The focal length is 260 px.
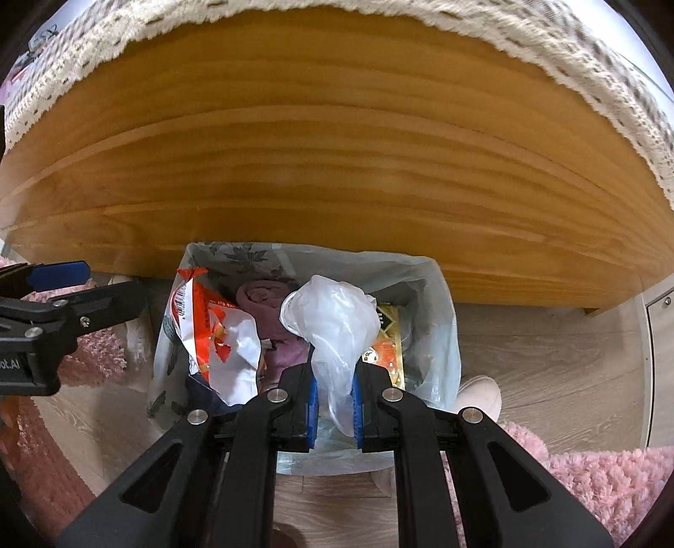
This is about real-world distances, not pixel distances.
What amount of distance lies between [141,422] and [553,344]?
810mm

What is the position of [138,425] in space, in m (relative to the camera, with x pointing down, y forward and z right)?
(0.259, 0.306, -0.350)

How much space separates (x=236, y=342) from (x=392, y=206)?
0.155 m

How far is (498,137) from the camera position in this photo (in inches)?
4.12

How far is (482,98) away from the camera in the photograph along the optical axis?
0.283 ft

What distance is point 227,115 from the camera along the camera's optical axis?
0.358ft

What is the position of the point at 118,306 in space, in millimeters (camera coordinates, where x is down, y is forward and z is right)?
(11, 76, -86)

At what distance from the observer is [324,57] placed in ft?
0.265

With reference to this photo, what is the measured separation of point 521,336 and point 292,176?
0.485m

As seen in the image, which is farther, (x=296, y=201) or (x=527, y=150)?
(x=296, y=201)

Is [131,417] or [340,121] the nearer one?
[340,121]

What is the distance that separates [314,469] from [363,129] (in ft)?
0.739

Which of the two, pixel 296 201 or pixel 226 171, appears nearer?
pixel 226 171

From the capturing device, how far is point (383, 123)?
0.370 feet

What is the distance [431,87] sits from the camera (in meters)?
0.089

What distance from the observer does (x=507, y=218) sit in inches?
6.49

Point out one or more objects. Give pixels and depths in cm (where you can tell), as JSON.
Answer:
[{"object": "crumpled clear plastic bag", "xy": [333, 329]}, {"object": "pink shaggy rug", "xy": [598, 485]}, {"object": "purple cloth", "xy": [270, 304], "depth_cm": 25.4}, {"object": "orange-and-white snack bag", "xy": [211, 333], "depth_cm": 17.1}, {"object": "trash bin", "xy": [447, 321], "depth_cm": 19.9}, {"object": "yellow wrapper", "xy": [390, 337], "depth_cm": 23.0}]

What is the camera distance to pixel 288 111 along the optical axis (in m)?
0.109
